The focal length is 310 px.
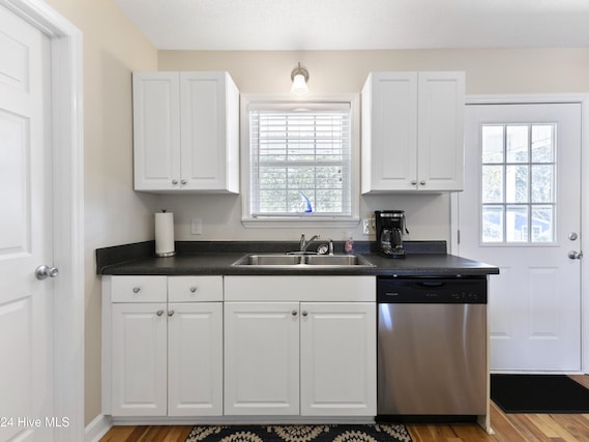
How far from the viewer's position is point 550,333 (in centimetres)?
232

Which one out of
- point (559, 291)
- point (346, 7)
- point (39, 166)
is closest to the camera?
point (39, 166)

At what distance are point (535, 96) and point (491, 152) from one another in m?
0.52

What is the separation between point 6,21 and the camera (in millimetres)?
1352

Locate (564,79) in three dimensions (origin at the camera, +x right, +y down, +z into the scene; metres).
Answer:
(2.05, -1.08, 2.30)

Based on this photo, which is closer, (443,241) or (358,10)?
(358,10)

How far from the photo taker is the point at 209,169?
2098 millimetres

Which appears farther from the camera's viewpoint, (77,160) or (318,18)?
(318,18)

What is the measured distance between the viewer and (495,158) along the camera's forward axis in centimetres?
235

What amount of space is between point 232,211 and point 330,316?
117cm

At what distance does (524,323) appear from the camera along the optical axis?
2.34 m

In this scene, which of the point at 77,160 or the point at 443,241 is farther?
the point at 443,241

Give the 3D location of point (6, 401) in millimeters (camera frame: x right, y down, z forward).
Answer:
(-1209, 759, 1378)

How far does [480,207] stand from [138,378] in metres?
2.56

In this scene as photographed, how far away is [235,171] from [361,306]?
51.5 inches

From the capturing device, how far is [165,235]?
7.43 feet

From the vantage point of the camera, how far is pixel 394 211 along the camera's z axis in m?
2.21

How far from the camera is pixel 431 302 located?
1.69 metres

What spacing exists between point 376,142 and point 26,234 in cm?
192

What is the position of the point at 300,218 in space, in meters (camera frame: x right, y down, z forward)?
(0.05, -0.02, 2.43)

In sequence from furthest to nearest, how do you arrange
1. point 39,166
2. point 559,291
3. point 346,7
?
point 559,291
point 346,7
point 39,166

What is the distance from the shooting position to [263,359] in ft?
5.75

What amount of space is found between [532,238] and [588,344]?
895mm
